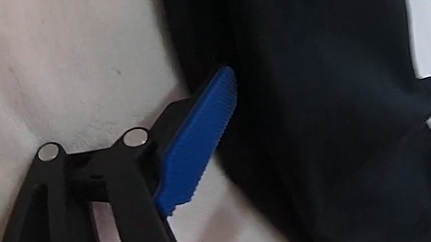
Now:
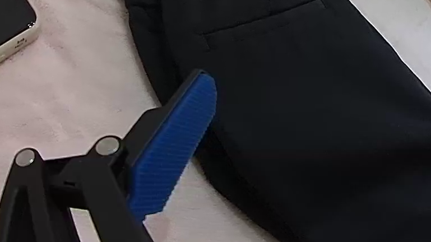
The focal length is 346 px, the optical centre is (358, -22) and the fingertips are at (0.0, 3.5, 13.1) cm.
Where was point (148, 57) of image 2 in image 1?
out of view
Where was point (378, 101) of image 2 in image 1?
[384, 63]
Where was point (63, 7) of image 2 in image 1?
out of view
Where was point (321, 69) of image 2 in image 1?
[361, 19]
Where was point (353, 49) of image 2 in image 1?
out of view
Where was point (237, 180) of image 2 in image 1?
[261, 165]
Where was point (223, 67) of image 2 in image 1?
[286, 11]
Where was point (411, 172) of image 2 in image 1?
[387, 150]
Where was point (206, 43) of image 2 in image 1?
out of view
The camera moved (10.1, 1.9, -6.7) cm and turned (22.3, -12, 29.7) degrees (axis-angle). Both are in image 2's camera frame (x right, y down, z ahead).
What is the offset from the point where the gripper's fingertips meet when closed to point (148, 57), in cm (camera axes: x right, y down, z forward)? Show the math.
Same point in image 1: out of view, so can't triangulate
Depth by eye ≈ 17.7 cm
Right of the camera ≈ -12.7 cm
Down from the camera ≈ 4.8 cm
From the fingertips = (right, down, depth) − fingertips = (-12.7, 4.8, 17.7) − (0.0, 3.5, 13.1) = (-12.7, 1.3, 4.6) cm
Between the fingers? no
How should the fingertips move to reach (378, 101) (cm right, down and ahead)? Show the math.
Same point in image 1: (384, 63)
Lens distortion: small
Corrected for the turn = (384, 63) rotated by (-22.3, 12, -29.7) degrees = (559, 180)
Parallax in x = 559 − 378 = 181 px
Pixels from centre = 559 − 358 = 201 px
Depth = (focal length × move right − pixels from centre × move ahead) / parallax = (346 × 10.1 − 201 × (-6.7)) / 181 = (3494.6 − (-1346.7)) / 181 = 4841.3 / 181 = 26.7 cm
Right of the camera ≈ 1.6 cm
Down from the camera ≈ 9.9 cm
From the fingertips = (right, down, depth) − fingertips = (1.6, 9.9, 26.7) − (0.0, 3.5, 13.1) = (1.6, 6.4, 13.6) cm
Between the fingers? no
